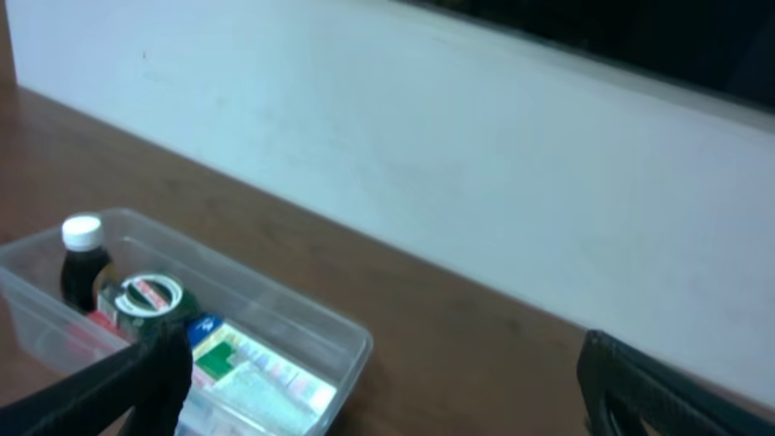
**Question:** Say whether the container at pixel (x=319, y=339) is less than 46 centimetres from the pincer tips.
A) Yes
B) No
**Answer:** A

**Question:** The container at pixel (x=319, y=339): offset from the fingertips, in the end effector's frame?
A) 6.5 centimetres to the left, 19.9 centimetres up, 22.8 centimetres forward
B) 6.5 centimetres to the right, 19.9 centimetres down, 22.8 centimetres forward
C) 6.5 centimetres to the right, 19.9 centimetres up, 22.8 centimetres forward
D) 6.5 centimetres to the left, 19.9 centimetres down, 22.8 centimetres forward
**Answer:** D

